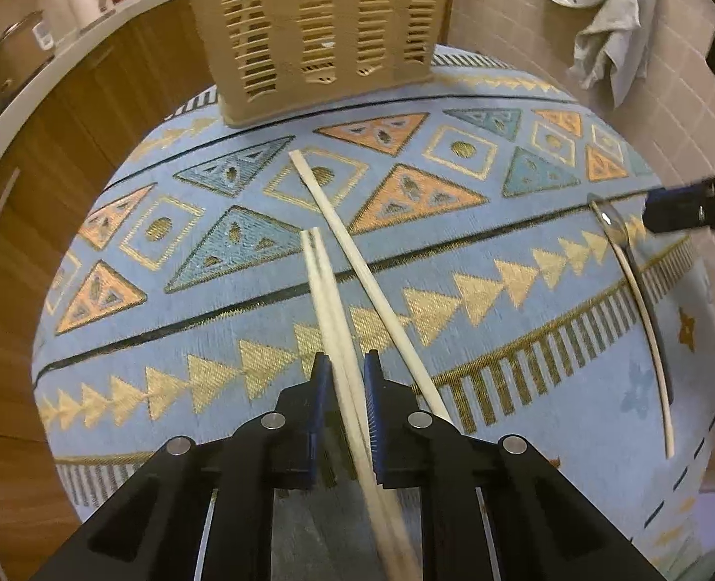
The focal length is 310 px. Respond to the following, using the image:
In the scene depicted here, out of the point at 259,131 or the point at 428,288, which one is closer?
the point at 428,288

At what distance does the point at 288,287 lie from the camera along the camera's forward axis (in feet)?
0.475

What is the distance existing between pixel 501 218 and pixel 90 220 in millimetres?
283

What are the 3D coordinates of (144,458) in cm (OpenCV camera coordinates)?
(-10.5, 8.4, 10.9)

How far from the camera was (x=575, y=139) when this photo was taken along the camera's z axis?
0.681 ft

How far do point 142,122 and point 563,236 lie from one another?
1005 mm

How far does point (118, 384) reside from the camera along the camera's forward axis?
122 mm

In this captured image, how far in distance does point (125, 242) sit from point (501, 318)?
8.78 inches

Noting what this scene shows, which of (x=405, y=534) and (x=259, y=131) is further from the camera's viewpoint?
(x=259, y=131)

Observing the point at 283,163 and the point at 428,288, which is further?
the point at 283,163

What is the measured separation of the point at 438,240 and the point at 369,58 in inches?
6.04

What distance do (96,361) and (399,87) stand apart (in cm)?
29.4

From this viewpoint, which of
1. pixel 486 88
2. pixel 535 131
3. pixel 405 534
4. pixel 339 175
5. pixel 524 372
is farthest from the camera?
pixel 486 88

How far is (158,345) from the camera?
13.1 cm

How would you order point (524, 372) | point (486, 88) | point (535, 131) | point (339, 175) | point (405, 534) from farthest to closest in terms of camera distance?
point (486, 88) > point (535, 131) > point (339, 175) > point (524, 372) > point (405, 534)

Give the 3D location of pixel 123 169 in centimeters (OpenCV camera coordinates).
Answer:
(-18.5, -9.6, 17.9)

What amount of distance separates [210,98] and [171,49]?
2.740 ft

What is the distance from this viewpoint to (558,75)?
0.465 meters

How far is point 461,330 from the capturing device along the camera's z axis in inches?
5.43

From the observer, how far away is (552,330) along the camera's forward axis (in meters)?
0.138

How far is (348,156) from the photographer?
17.9cm

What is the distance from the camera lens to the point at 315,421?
3.17 inches

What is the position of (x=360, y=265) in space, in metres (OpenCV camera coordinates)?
(0.001, -0.012, 0.147)
